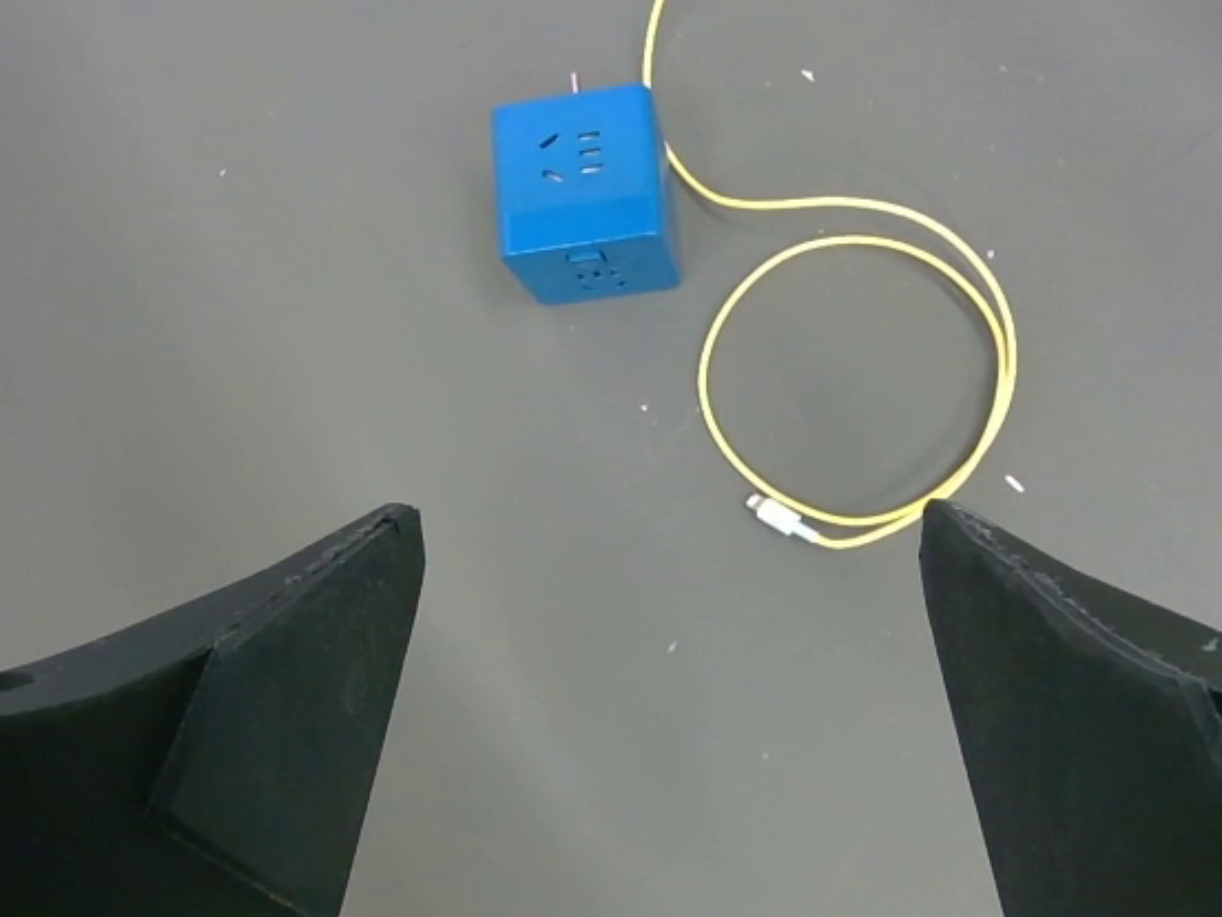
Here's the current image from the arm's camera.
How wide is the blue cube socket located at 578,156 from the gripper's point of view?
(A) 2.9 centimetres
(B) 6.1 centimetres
B
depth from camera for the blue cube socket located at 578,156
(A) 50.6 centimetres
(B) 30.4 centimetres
B
